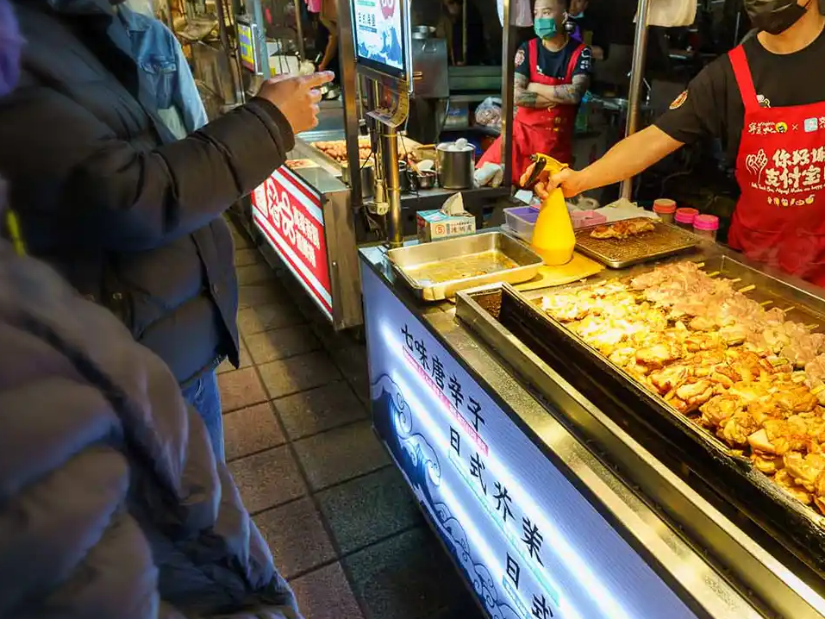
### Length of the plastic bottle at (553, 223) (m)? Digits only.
0.23

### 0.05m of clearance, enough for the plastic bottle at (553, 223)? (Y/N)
N

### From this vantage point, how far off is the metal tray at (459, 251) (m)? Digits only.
1.56

